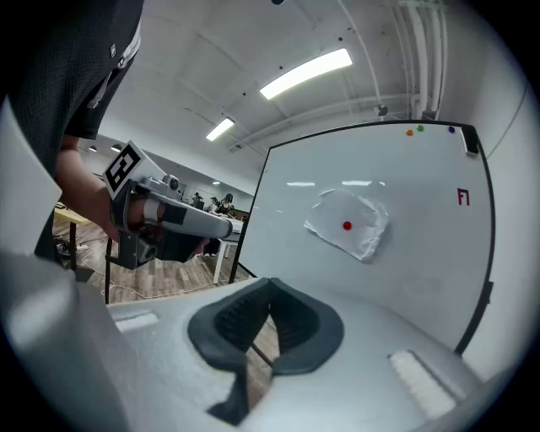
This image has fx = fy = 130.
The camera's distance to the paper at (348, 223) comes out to 0.4 m.
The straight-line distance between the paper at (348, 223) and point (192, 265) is 2.6 m.
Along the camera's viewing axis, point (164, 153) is 2.8 m out.
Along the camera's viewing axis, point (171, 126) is 2.7 m out.
